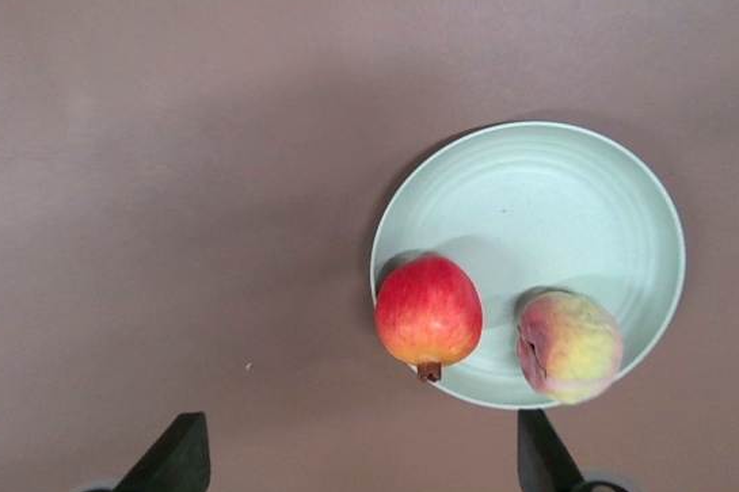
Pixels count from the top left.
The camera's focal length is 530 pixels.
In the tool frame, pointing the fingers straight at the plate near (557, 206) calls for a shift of 0.13 metres right and 0.05 metres up.
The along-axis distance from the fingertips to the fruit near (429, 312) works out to 0.18 metres.
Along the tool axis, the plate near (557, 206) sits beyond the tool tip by 0.23 metres.
